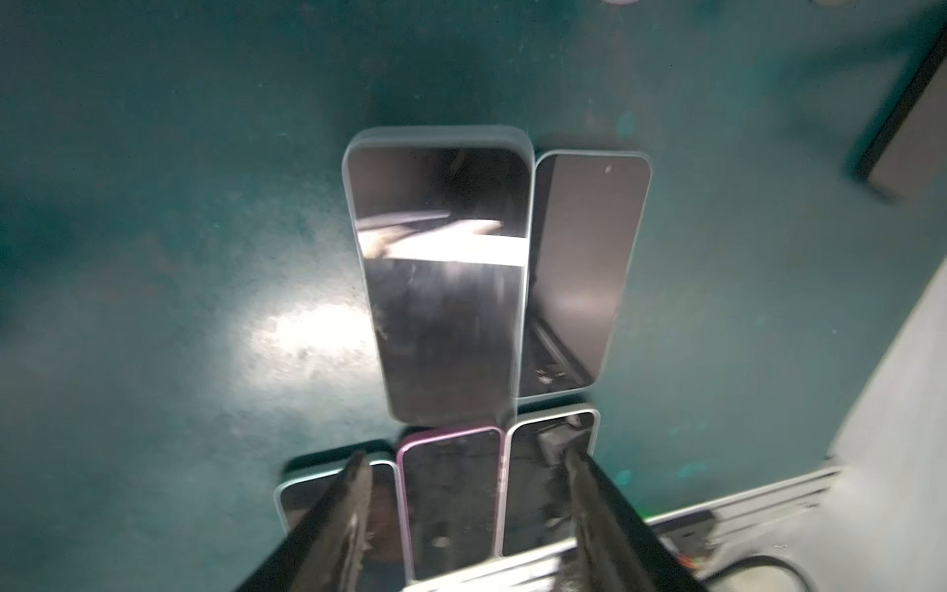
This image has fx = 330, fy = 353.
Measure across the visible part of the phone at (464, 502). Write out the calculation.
Real span ~ 7.3 cm
Edges: (404, 506), (498, 500)
Apparent span = sqrt((498 - 404)**2 + (506 - 500)**2) = 94 px
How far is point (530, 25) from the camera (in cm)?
15.0
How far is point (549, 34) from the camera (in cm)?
15.4
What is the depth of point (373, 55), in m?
0.140
